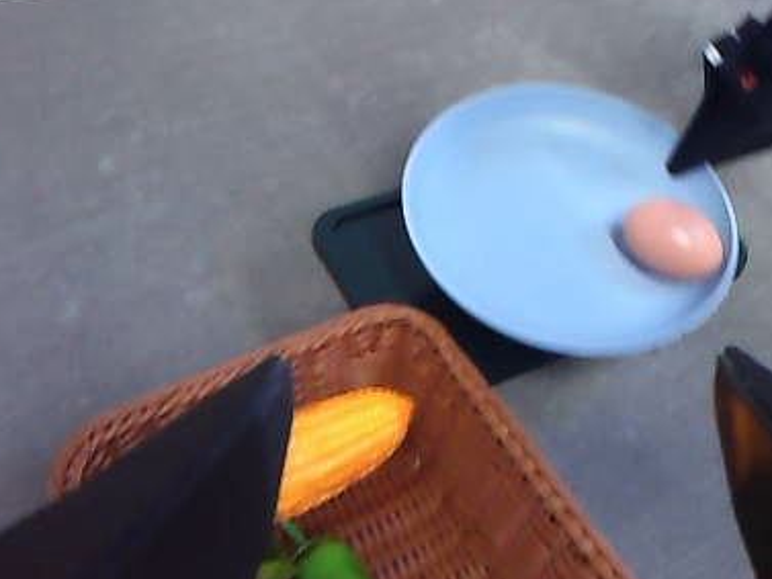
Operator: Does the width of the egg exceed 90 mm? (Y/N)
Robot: N
